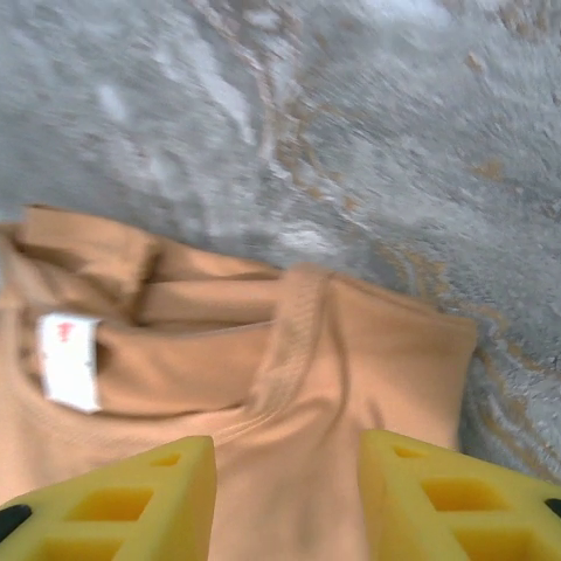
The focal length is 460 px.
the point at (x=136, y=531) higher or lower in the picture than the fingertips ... lower
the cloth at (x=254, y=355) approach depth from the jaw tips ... 0.06 m
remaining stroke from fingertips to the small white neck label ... 0.07 m
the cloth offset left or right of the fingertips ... left: 0.01 m
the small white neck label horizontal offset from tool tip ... left: 0.08 m
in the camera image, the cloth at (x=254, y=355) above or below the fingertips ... above
